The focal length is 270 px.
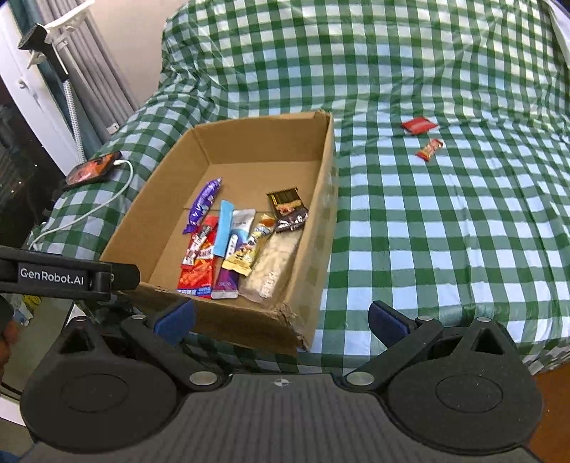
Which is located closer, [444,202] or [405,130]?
[444,202]

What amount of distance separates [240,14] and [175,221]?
58.2 centimetres

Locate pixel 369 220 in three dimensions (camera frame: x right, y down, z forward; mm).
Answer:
(137, -28, 404)

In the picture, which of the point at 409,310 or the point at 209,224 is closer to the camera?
the point at 409,310

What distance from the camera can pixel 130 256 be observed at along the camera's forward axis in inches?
14.21

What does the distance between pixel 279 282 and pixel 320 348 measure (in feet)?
0.32

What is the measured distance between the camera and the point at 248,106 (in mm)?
689

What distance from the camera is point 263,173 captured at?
49.3 centimetres

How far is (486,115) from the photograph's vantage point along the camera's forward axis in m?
0.49

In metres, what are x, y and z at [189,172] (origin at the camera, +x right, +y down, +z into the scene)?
(-0.182, -0.128, 0.491)

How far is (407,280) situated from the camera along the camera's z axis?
32.2cm

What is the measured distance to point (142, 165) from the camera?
468mm

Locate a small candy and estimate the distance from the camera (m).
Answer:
[430,149], 0.456 m

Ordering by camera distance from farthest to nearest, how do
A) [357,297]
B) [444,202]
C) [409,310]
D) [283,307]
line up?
[444,202]
[357,297]
[409,310]
[283,307]

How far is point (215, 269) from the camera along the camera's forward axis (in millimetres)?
377

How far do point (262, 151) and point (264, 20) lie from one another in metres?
0.41

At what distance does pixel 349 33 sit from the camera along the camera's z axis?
50.9 centimetres

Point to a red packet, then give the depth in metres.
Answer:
(419, 125), 0.508 metres

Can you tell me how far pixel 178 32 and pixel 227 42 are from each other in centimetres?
16.8
